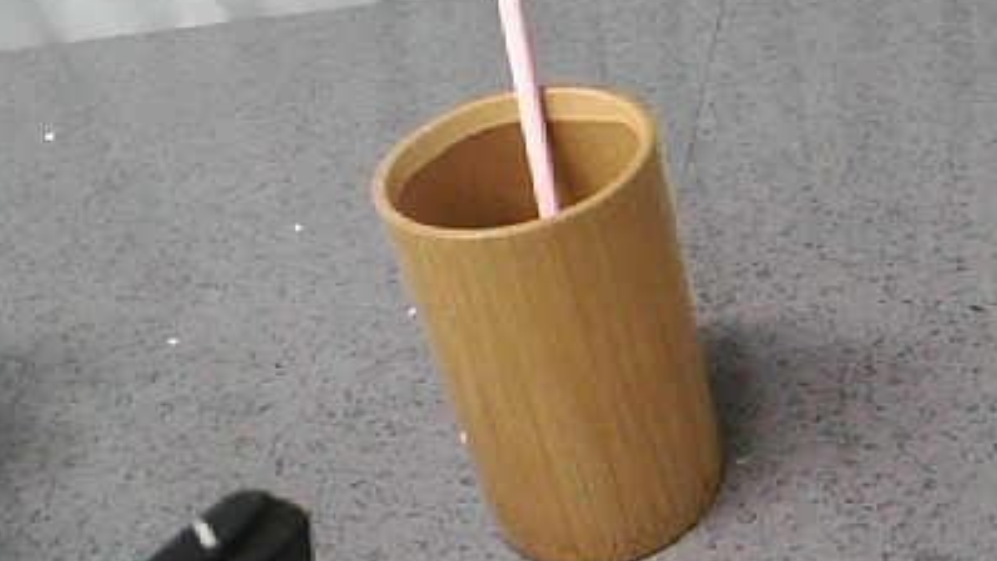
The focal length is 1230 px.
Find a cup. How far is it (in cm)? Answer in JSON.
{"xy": [559, 319], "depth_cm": 33.0}
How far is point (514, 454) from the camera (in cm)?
36.4
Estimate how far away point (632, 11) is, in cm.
73.1
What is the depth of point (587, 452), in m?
0.36
